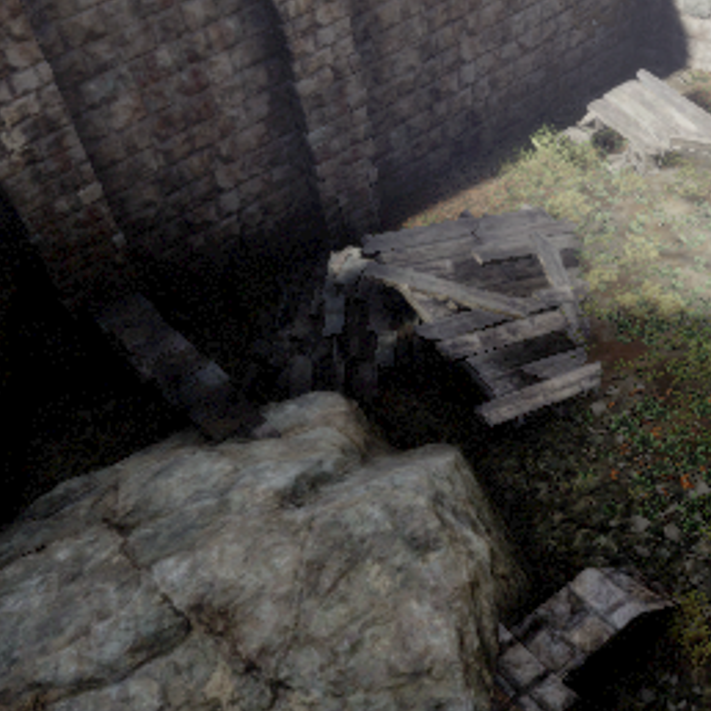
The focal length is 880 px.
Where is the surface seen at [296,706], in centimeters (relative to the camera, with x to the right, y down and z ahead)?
(-56, 337, 856)

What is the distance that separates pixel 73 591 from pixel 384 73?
429 inches

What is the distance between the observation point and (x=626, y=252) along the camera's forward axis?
48.8ft

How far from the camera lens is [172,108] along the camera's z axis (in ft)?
46.6

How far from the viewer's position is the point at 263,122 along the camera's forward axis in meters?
15.3

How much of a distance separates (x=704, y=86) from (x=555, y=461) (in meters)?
11.1

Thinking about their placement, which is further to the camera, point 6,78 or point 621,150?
point 621,150

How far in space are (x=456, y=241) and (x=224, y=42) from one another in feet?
16.2

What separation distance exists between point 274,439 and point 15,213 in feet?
18.4

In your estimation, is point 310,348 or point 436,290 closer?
point 436,290

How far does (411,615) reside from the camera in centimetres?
885

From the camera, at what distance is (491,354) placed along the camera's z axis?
12835 mm

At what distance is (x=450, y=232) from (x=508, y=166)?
160 inches

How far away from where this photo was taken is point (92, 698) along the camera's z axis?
8.91m

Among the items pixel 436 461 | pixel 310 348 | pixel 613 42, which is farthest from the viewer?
pixel 613 42

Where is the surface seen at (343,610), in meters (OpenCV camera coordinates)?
(-0.12, 2.56, 8.95)

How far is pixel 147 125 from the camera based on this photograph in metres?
14.1

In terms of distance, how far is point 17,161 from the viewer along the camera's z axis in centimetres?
1279

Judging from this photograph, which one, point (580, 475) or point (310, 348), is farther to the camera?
point (310, 348)

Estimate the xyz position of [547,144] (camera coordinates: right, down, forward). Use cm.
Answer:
(385, -425, 1756)

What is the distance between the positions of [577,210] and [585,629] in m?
9.38

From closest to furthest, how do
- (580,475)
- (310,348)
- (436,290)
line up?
1. (580,475)
2. (436,290)
3. (310,348)

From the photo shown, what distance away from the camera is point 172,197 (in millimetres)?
15028
